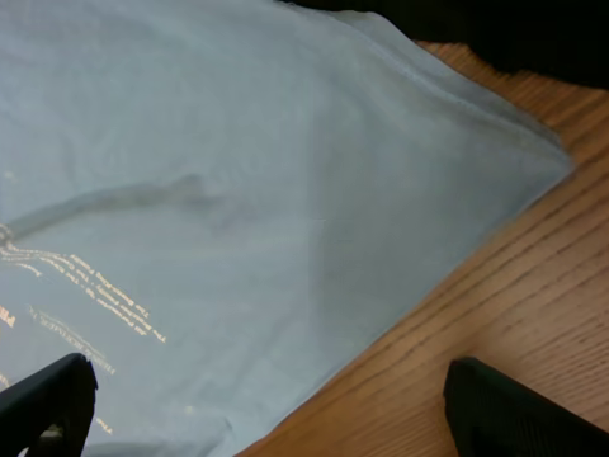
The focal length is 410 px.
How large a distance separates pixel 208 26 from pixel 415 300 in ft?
0.63

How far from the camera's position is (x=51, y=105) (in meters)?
0.25

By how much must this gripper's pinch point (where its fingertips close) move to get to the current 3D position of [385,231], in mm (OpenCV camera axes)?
(54, -33, 143)

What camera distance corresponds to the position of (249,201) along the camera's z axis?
0.25 m

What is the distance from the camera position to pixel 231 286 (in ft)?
0.88

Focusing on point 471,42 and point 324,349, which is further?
point 324,349

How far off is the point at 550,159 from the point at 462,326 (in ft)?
0.34

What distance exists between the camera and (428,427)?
276 millimetres

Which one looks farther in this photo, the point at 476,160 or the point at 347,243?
the point at 347,243

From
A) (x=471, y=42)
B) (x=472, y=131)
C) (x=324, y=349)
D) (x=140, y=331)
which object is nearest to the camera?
(x=471, y=42)

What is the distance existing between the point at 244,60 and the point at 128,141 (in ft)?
0.29

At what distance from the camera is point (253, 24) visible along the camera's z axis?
0.21m

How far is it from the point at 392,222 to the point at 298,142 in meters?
0.07

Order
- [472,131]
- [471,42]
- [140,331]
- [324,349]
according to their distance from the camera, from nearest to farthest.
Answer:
[471,42] → [472,131] → [324,349] → [140,331]

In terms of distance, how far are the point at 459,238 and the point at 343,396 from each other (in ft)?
0.44

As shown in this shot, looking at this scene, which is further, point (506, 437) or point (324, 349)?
point (324, 349)

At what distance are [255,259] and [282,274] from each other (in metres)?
0.02

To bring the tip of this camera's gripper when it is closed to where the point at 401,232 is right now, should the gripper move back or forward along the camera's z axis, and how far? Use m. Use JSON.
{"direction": "forward", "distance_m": 0.142}

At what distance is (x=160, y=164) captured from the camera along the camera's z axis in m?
0.25

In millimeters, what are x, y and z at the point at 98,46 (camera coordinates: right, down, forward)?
(-121, -107, 231)

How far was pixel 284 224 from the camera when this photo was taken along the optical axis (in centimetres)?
24.7

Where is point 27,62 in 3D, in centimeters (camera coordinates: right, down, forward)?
(-17.4, -10.4, 24.2)

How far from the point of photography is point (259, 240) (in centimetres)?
25.4

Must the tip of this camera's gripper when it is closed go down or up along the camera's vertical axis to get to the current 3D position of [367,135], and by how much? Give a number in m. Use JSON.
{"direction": "up", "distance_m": 0.084}

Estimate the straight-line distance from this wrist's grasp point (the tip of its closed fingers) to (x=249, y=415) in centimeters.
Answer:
23.6

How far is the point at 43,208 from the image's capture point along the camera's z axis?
0.28 m

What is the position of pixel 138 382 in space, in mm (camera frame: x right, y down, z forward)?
(-131, 122, 313)
